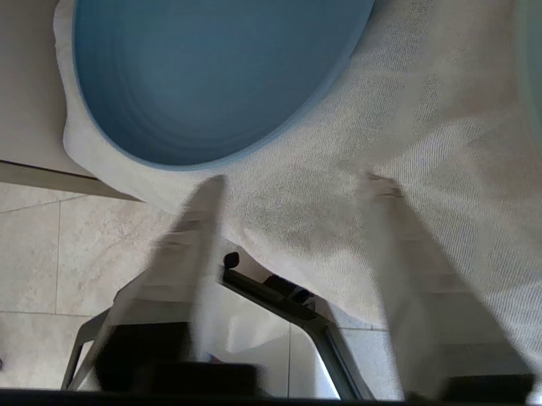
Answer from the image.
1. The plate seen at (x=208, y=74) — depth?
Approximately 21.4 cm.
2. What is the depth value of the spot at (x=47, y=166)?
29.8 cm or so.
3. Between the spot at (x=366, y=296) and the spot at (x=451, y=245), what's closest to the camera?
Closer: the spot at (x=451, y=245)
